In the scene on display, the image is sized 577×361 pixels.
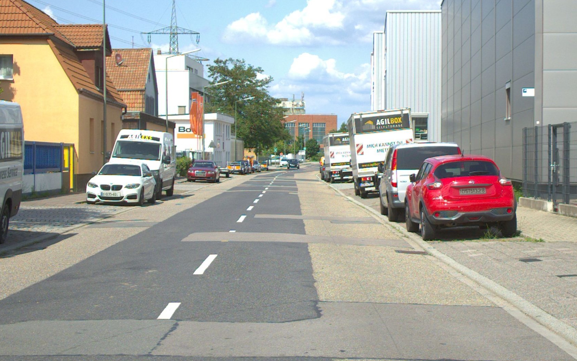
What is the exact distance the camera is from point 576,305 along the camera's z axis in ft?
39.5

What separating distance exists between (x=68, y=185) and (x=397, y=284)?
30995mm

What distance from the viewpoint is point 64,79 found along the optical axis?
154 feet

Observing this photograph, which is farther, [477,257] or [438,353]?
[477,257]

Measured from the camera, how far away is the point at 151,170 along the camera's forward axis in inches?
1507

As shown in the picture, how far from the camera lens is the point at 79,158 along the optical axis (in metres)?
45.9

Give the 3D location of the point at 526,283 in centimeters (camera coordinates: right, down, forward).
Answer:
(290, 124, 1421)

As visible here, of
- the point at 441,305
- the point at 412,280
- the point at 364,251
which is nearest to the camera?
the point at 441,305

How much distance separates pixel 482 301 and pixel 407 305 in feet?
3.43

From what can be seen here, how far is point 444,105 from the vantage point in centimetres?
7688

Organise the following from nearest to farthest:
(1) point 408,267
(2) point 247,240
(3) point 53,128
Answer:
(1) point 408,267 < (2) point 247,240 < (3) point 53,128

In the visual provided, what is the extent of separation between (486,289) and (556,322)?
3061 mm

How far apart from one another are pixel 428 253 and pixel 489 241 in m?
1.50

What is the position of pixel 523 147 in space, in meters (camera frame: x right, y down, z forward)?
(7.41, -1.01, 36.81)

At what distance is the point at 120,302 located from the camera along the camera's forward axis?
1200 cm

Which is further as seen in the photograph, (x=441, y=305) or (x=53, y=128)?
(x=53, y=128)

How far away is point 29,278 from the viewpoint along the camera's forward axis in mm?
14533

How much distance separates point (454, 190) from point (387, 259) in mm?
4092

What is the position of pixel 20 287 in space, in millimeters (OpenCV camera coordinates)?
(-3079, 1219, 13491)

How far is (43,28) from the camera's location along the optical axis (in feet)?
154

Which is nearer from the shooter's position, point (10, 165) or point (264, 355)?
point (264, 355)

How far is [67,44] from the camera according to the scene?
47.0 metres

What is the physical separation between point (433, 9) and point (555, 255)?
6106 centimetres
